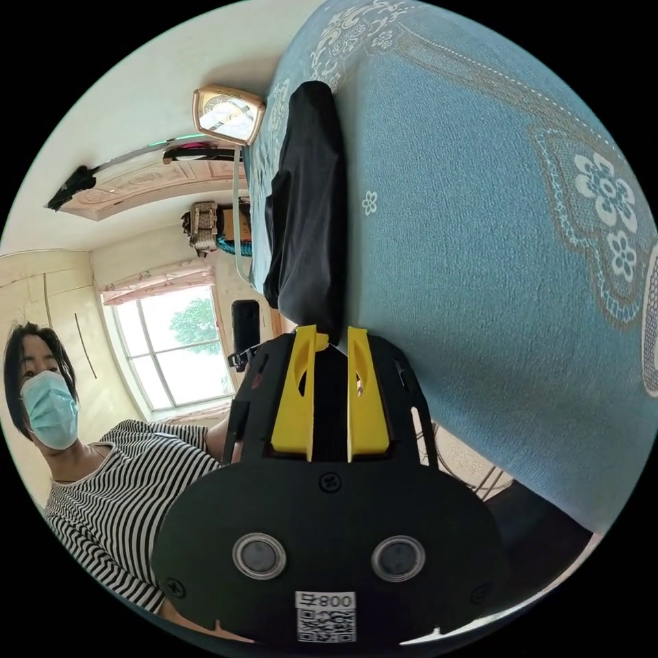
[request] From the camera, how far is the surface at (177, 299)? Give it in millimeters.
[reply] approximately 2662 millimeters
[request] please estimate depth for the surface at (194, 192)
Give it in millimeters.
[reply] approximately 1401 millimeters
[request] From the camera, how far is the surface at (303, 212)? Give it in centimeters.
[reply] approximately 26.5 centimeters
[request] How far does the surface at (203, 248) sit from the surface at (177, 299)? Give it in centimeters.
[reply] approximately 124.0 centimeters
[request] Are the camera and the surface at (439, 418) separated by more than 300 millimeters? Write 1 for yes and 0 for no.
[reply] 0
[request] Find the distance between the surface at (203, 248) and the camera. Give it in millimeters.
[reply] approximately 2062 millimeters
